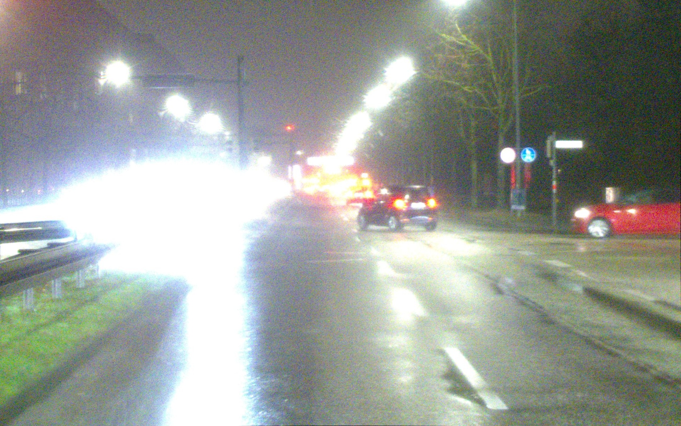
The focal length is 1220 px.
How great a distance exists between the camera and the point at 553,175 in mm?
52602

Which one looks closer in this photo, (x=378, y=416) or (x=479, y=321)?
(x=378, y=416)

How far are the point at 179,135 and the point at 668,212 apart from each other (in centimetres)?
1740

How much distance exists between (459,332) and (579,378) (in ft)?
10.5

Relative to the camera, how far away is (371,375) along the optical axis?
1008cm

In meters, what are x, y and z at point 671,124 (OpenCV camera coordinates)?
(19.23, -4.80, 70.06)

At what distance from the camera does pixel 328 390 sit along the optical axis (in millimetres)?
9395

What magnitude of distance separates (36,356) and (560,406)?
413cm

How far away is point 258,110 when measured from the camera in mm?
42209

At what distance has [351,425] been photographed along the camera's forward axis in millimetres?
8050

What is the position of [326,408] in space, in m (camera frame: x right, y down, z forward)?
(-0.09, 1.40, 8.59)

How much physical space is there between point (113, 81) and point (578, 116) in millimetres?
19929

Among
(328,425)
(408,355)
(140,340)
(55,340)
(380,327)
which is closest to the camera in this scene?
(328,425)

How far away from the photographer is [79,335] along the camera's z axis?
11.0 meters

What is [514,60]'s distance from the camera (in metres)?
58.4

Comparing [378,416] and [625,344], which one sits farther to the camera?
[625,344]

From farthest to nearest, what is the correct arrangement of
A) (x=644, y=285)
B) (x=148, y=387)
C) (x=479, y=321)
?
(x=644, y=285) > (x=479, y=321) > (x=148, y=387)

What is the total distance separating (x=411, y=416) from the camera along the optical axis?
823cm

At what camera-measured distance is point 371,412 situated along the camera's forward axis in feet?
28.2

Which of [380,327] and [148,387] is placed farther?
[380,327]

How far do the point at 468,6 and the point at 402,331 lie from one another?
44.9 meters

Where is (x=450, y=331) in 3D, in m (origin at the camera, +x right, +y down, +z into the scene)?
(1.20, 1.30, 12.90)

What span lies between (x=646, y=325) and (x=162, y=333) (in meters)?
5.48
